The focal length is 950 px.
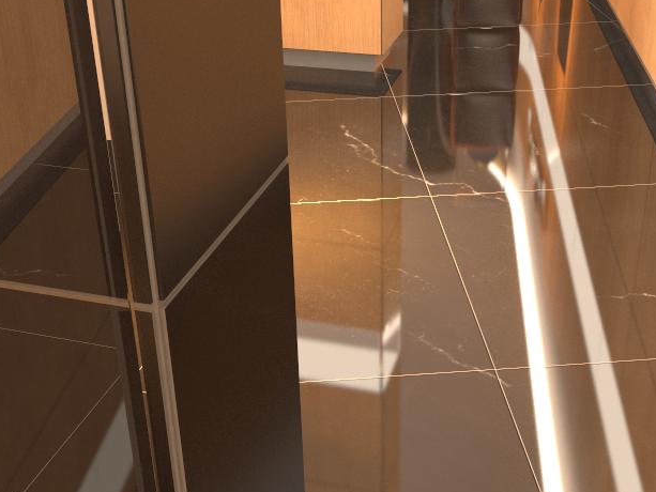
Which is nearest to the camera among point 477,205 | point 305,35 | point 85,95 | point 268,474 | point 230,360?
point 85,95

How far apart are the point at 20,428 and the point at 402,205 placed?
2.56 metres

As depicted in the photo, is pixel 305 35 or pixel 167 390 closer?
pixel 167 390

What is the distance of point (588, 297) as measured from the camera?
8.89 feet

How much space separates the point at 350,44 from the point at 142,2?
3.58 metres

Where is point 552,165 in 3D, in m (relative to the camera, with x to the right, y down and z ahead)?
(0.83, -0.30, 3.50)

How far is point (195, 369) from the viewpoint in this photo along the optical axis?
43.8 inches

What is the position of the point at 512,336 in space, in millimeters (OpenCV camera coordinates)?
(493, 241, 2555)

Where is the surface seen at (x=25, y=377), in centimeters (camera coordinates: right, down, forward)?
(-24, 10, 75)

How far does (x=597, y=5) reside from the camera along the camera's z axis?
538cm

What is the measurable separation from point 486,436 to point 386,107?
2.12 m

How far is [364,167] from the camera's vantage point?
139 inches

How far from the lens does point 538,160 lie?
3534 millimetres

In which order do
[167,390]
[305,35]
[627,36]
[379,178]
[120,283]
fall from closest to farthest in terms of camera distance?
1. [120,283]
2. [167,390]
3. [379,178]
4. [305,35]
5. [627,36]

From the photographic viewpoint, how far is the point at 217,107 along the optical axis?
3.52 ft

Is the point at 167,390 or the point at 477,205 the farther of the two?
the point at 477,205

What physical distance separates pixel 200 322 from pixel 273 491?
0.46 m

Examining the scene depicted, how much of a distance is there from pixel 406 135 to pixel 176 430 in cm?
281

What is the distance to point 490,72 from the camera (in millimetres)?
4426

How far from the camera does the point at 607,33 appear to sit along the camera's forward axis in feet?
16.1

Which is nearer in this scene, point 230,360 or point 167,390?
point 167,390

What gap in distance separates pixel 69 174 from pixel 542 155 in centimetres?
296

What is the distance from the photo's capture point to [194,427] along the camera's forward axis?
1.13 meters
